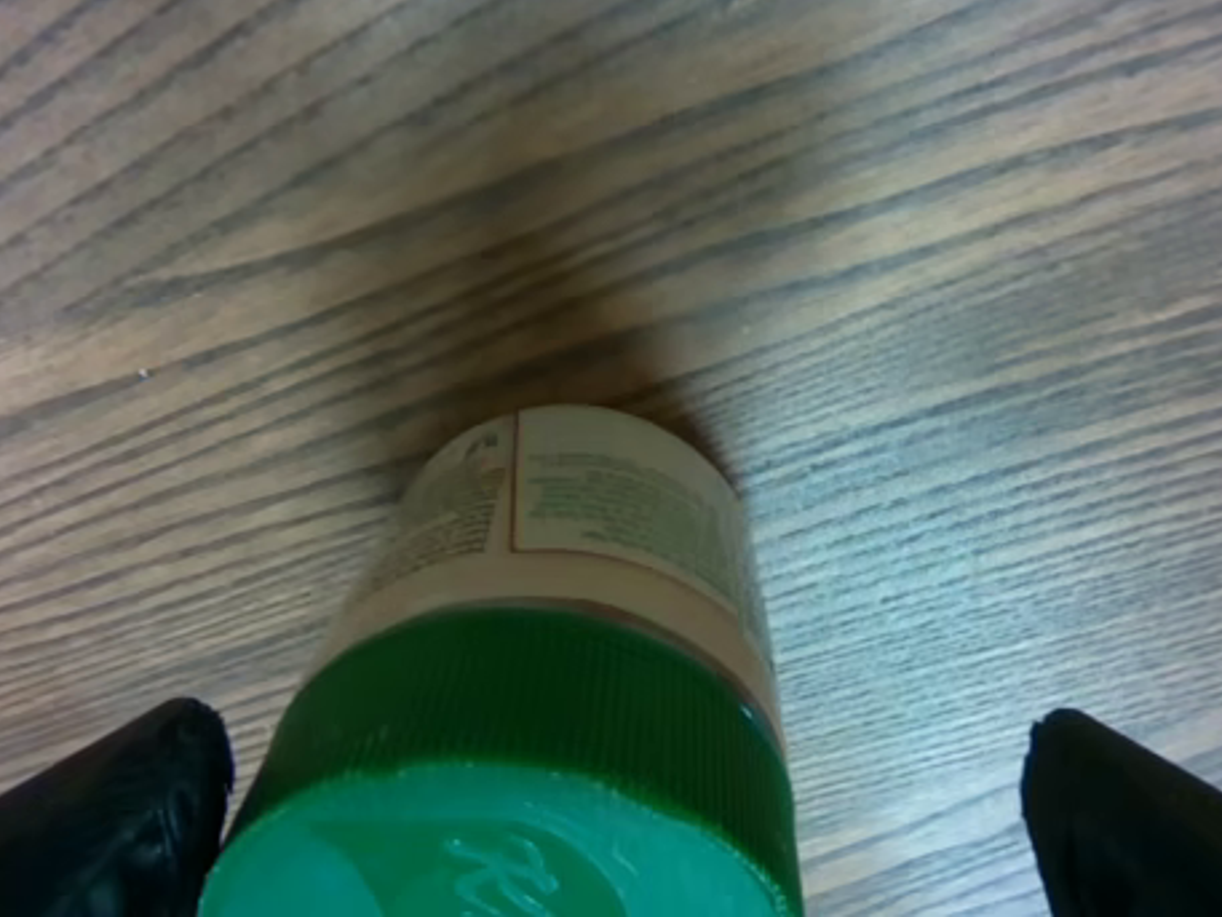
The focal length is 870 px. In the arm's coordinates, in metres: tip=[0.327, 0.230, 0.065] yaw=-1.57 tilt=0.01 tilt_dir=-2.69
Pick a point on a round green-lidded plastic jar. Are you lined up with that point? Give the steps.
Round green-lidded plastic jar: at (525, 765)
Spot straight below the gripper: (642, 750)
Gap right in the picture ~ -0.010 m
Gap up in the picture ~ 0.012 m
Picture right, in the arm's axes = (cos(yaw), sin(yaw)) = (cos(-1.57), sin(-1.57)) = (0.001, -1.000)
Picture up, in the arm's axes = (-sin(yaw), cos(yaw)) = (1.000, 0.001)
Move = gap right * picture right + gap up * picture up = -0.010 * (0.001, -1.000) + 0.012 * (1.000, 0.001) = (0.012, 0.010) m
Target = tip + move = (0.327, 0.230) + (0.012, 0.010) = (0.339, 0.240) m
Length of the move = sqrt(0.012**2 + 0.010**2) = 0.016 m
Lined up (within 0.02 m)? 0.016 < 0.02, so yes
